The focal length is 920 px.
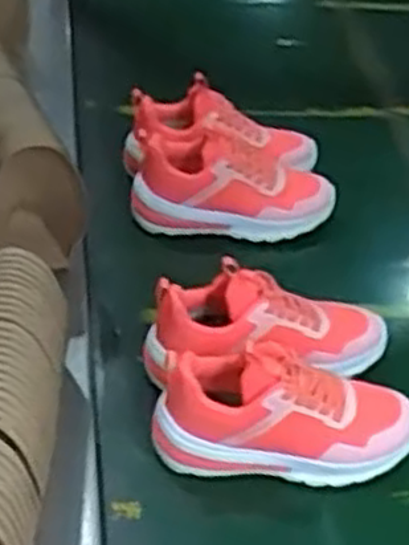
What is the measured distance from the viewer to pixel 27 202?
0.844 metres

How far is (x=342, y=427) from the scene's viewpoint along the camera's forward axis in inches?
27.82

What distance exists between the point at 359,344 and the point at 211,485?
17.8cm

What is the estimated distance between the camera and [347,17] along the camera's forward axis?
129.6 centimetres

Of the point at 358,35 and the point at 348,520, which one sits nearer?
the point at 348,520

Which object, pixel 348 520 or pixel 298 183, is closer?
pixel 348 520

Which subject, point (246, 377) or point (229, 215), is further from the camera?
point (229, 215)

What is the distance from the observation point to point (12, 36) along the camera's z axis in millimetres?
1048

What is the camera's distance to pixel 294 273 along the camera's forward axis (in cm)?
93.6

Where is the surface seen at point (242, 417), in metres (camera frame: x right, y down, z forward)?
(0.029, 0.108, 0.684)

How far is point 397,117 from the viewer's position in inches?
43.72

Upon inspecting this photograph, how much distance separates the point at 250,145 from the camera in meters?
0.960

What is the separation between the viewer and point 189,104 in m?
0.947

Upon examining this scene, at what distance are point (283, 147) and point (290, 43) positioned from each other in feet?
1.069

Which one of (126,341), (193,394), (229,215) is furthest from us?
(229,215)

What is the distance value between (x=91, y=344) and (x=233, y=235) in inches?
7.72

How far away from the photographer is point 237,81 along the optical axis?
4.213 ft

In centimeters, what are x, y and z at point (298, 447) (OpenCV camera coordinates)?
(7.3, 13.5, 70.4)

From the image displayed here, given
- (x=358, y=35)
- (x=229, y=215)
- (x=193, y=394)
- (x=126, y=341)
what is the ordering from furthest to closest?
(x=358, y=35) → (x=229, y=215) → (x=126, y=341) → (x=193, y=394)

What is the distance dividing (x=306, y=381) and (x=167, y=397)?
108mm

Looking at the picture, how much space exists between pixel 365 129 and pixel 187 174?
0.298 metres

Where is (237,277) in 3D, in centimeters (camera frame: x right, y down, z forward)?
(2.8, 0.5, 75.7)

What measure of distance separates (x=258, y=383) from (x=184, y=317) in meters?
0.100
